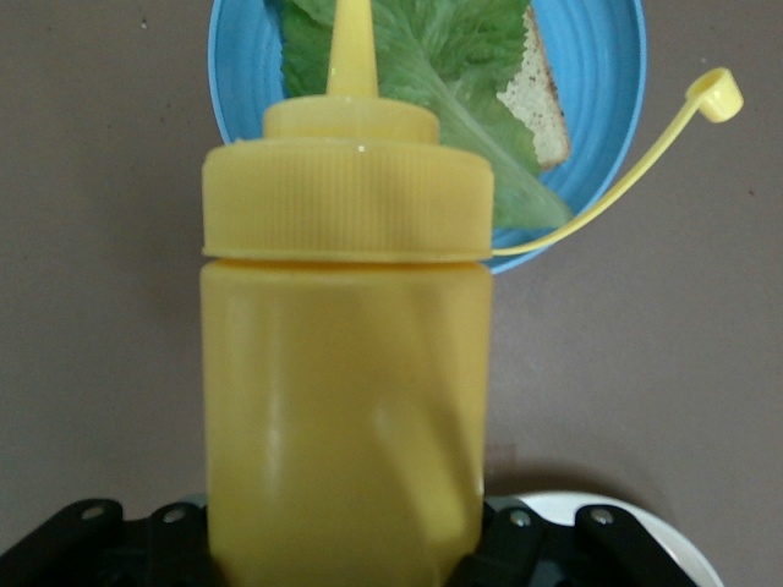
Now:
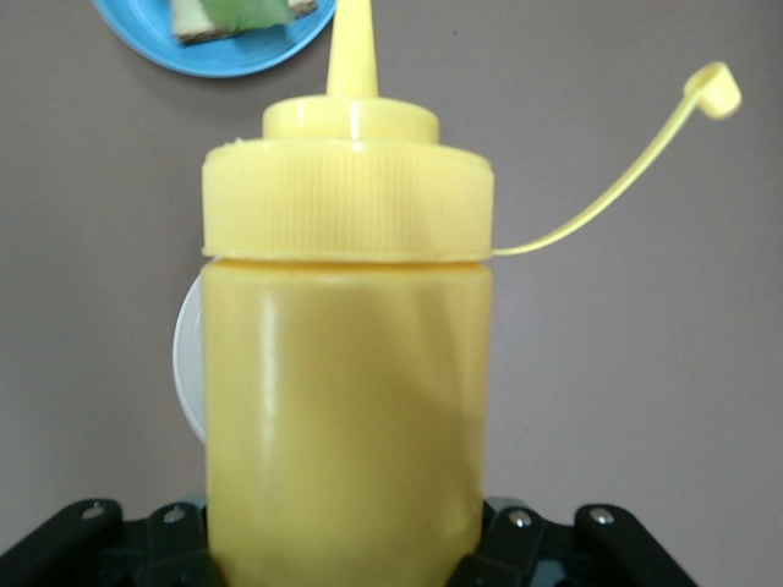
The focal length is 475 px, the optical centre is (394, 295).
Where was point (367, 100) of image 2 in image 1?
moved
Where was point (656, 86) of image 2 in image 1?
out of view
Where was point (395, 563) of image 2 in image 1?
moved
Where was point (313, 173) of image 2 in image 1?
moved
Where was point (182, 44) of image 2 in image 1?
hidden
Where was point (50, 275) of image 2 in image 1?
hidden
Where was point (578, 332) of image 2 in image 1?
out of view
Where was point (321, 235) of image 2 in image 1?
moved
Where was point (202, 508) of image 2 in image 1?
on the gripper
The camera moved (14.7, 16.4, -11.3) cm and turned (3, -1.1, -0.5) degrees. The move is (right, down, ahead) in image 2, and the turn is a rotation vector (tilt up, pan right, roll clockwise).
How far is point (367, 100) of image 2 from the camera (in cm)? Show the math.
In image 1: it moved, so can't triangulate
Depth by eye ≈ 8.4 cm
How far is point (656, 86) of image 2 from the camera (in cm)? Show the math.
In image 1: out of view, so can't triangulate
Depth by eye ≈ 36.6 cm
